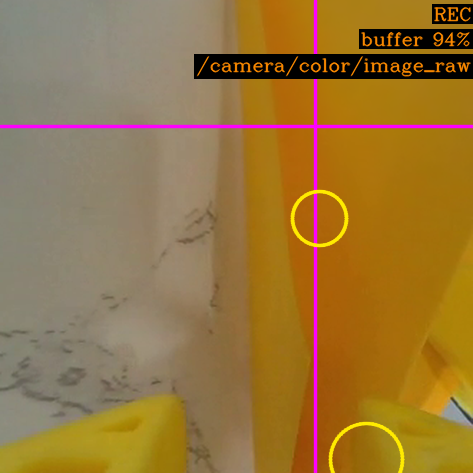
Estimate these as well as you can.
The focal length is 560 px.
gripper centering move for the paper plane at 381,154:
right by 2.4 cm, up by 3.0 cm
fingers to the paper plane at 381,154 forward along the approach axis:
5.1 cm
